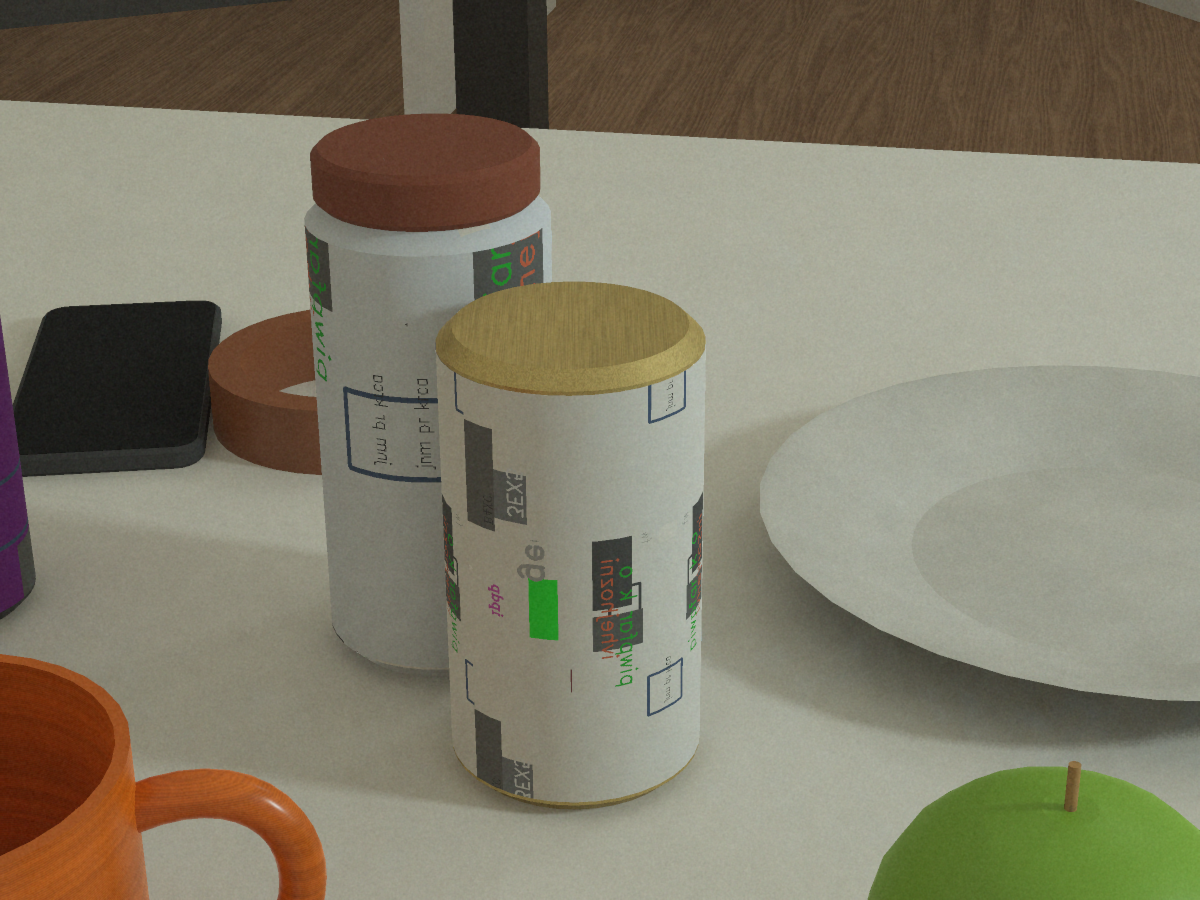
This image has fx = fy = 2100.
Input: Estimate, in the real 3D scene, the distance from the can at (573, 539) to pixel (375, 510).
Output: ~3.6 inches
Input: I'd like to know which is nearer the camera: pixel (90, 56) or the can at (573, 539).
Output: the can at (573, 539)
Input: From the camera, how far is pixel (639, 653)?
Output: ~20.4 inches
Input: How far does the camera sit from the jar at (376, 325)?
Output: ~21.5 inches
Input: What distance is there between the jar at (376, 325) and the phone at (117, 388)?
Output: ~9.8 inches
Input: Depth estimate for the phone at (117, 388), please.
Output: ~30.1 inches
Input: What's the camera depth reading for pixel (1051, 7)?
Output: ~154.5 inches
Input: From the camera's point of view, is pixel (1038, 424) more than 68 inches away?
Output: no
